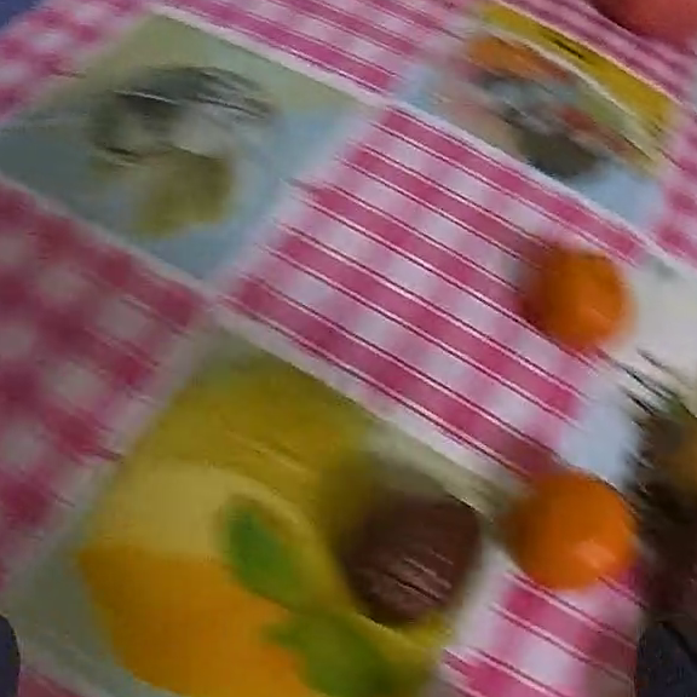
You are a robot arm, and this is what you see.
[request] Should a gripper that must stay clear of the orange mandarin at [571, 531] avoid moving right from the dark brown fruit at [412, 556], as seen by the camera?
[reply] yes
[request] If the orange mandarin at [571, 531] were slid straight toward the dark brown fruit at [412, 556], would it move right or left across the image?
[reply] left
